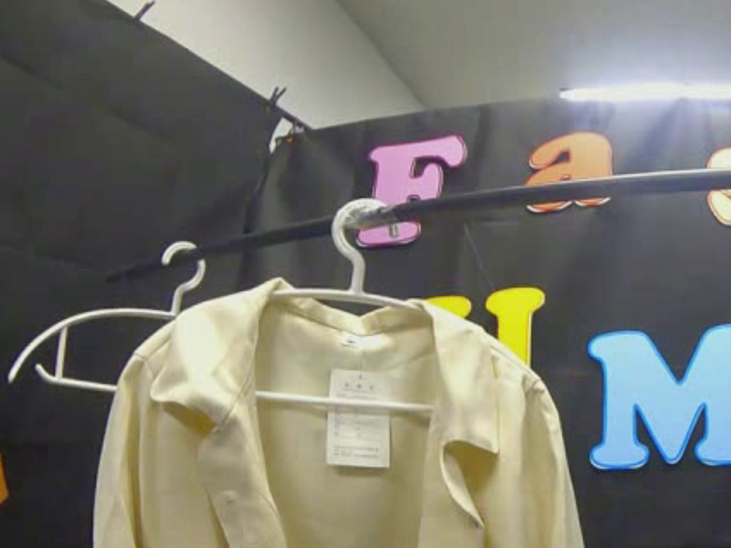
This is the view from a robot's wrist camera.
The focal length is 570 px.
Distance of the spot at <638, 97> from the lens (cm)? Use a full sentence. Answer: The estimated depth of the spot at <638, 97> from the camera is 115.5 cm.
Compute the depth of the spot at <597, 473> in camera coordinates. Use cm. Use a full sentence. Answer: The estimated depth of the spot at <597, 473> from the camera is 84.2 cm.
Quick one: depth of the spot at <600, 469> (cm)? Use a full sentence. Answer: From the lens, the spot at <600, 469> is about 84.4 cm away.
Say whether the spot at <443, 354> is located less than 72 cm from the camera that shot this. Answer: yep
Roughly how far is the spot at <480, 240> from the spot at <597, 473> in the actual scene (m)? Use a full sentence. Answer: The actual distance between the spot at <480, 240> and the spot at <597, 473> is close to 0.593 m.
